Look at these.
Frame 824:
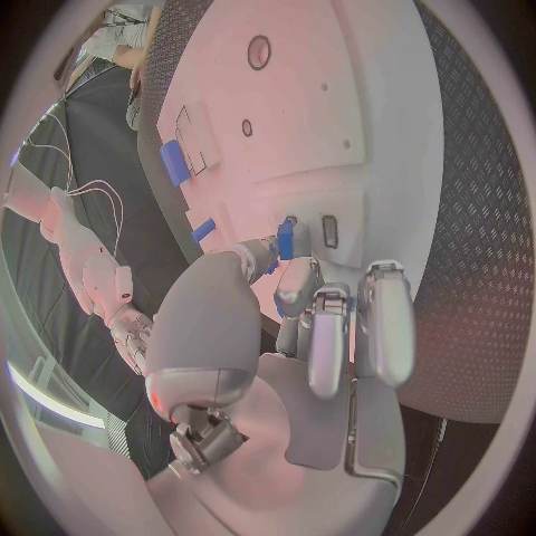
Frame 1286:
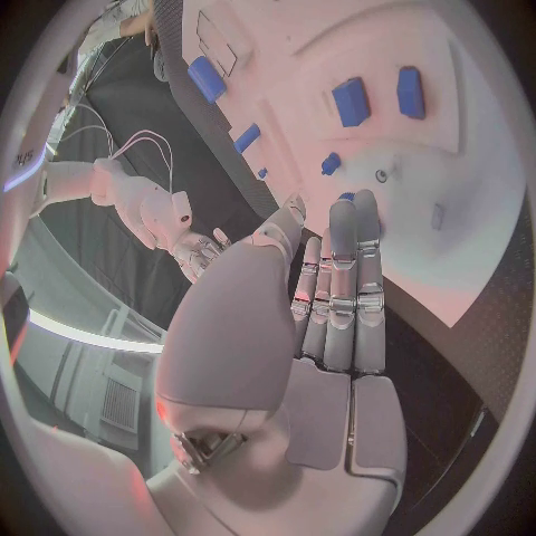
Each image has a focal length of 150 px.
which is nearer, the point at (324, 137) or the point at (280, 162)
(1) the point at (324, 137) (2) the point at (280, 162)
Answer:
(1) the point at (324, 137)
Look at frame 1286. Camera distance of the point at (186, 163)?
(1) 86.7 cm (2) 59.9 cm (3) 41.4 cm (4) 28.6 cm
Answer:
(1) 86.7 cm
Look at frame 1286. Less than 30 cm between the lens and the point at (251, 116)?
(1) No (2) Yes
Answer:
(2) Yes
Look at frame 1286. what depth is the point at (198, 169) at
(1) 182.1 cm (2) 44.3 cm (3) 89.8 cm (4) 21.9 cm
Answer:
(3) 89.8 cm
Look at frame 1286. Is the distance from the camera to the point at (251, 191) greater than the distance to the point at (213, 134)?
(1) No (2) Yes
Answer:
(2) Yes
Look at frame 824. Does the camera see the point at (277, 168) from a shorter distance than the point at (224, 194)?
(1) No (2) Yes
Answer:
(2) Yes
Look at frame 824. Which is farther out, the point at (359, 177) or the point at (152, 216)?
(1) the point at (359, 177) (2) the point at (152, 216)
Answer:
(2) the point at (152, 216)
